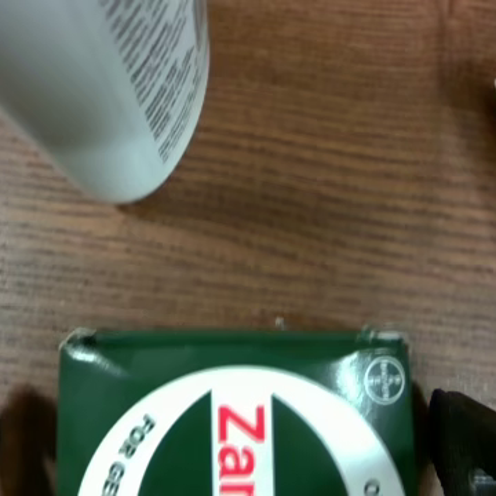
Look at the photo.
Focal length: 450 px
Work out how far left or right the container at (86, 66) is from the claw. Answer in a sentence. Seen from the wrist camera, the container at (86, 66) is offset from the fingertips by 1.7cm left.
